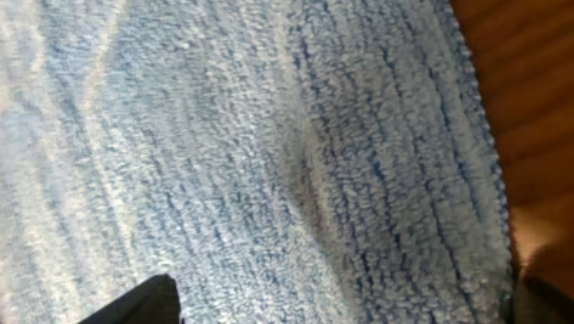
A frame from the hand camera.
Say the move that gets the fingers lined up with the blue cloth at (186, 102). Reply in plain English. Translate 4.5 centimetres left and 2.6 centimetres up.
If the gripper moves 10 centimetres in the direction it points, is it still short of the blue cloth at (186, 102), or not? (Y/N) N
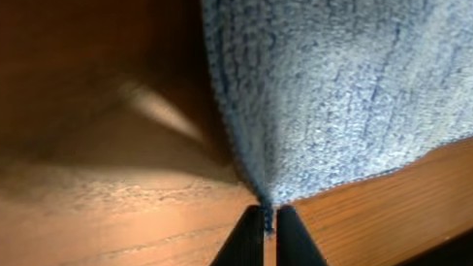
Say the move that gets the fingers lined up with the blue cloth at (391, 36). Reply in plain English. Translate 3.5 centimetres right and 5.2 centimetres up.
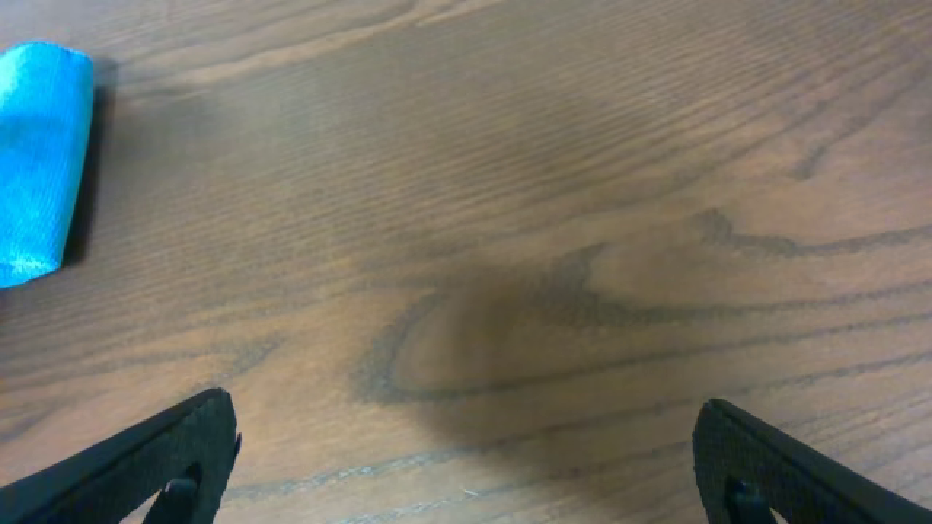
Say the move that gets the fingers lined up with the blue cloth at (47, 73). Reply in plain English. Translate 25.0 centimetres left and 5.6 centimetres up.
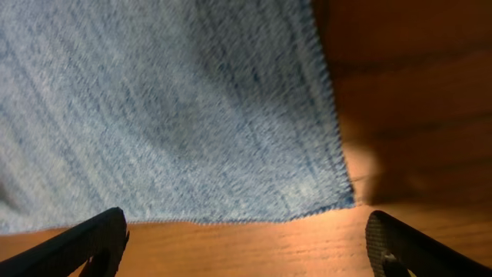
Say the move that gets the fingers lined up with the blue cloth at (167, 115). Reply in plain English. Translate 3.4 centimetres left and 3.3 centimetres up.
